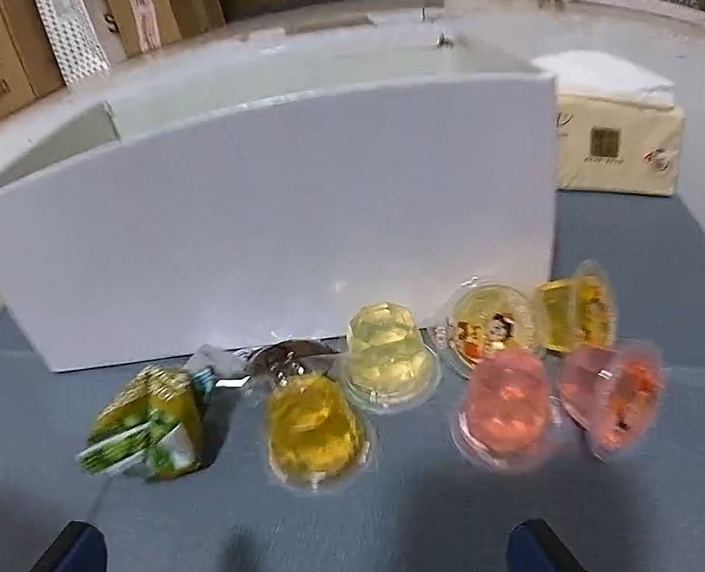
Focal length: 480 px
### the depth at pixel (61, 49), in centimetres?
Approximately 71.0 cm.

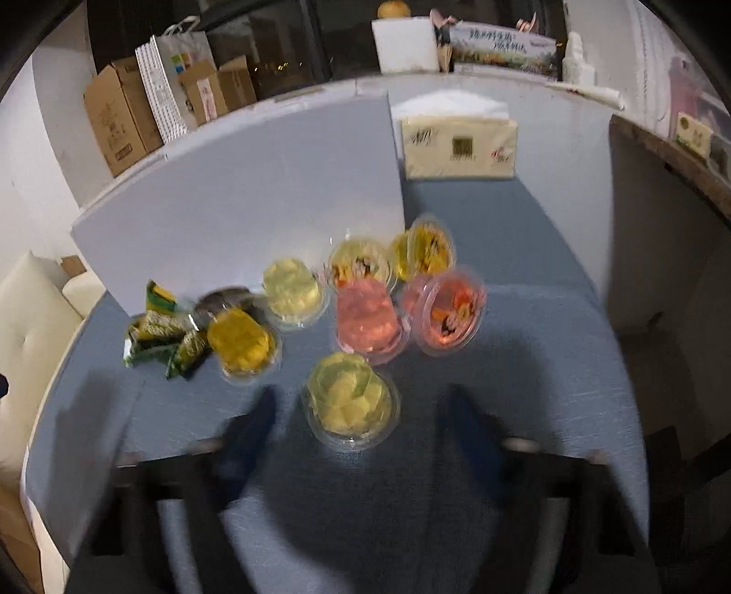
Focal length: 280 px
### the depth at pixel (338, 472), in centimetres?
Approximately 11.4 cm.

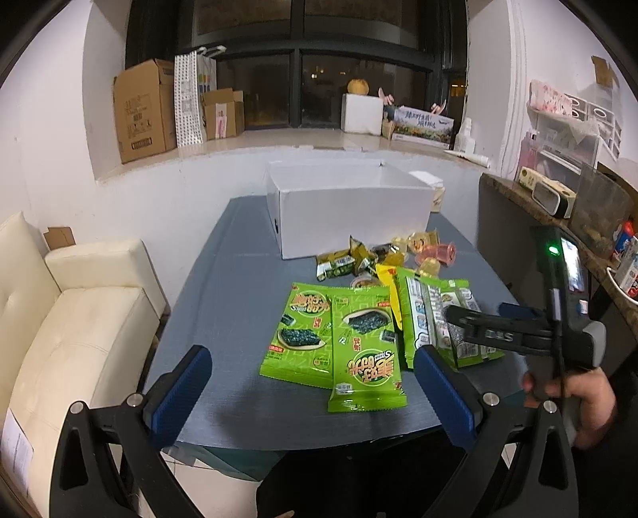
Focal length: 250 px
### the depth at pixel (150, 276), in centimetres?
Approximately 77.8 cm.

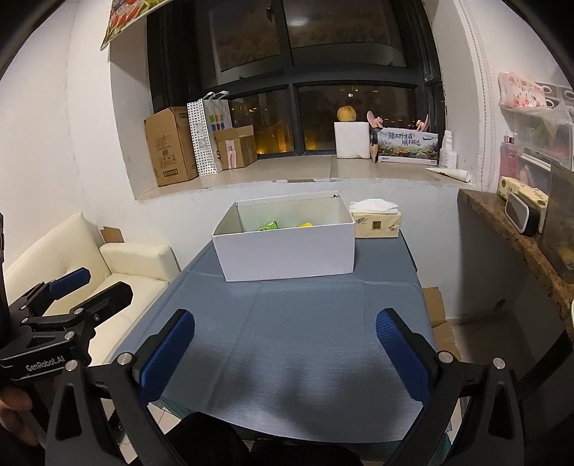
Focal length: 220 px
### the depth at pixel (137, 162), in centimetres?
Approximately 86.6 cm.

